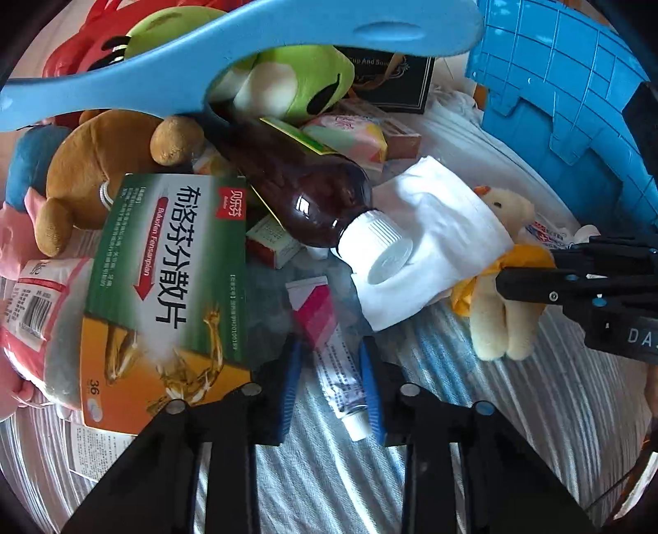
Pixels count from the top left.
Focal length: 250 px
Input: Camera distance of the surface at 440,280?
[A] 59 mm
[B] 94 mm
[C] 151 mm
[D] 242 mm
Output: [B]
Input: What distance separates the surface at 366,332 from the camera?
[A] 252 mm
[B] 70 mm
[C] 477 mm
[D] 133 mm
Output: [D]
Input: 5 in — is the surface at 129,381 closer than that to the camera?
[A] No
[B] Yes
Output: [B]
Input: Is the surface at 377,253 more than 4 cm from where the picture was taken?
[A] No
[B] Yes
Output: [B]
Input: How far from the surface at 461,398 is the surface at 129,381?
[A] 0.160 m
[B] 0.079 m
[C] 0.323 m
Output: [A]
